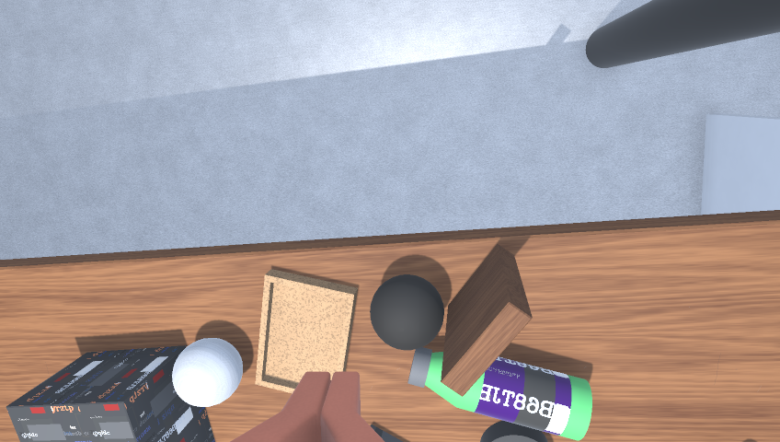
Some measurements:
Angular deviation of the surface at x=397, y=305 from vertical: 54 deg
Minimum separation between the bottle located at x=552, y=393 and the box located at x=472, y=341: 2 centimetres
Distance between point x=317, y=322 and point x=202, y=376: 10 centimetres
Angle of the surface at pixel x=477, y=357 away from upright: 90 deg
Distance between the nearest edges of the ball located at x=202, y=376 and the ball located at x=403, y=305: 13 centimetres
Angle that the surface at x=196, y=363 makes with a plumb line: 42 deg
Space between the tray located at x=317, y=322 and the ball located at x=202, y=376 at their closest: 1 centimetre
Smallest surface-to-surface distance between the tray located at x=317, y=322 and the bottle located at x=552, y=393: 6 centimetres
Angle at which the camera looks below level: 72 deg
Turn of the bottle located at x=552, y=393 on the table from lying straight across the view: 11 deg
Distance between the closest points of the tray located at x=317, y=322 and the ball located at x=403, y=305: 2 centimetres
